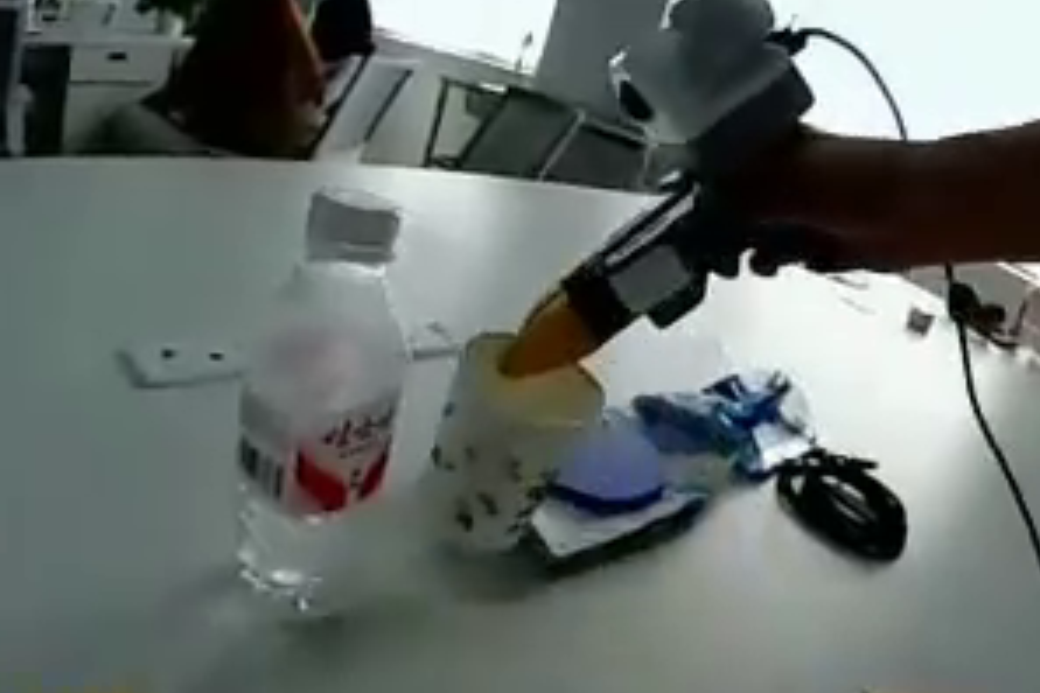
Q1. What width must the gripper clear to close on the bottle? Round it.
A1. 6 cm

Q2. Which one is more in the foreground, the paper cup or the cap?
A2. the cap

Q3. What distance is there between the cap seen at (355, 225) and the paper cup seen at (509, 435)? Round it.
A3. 11 cm

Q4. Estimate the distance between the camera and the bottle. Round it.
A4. 25 cm

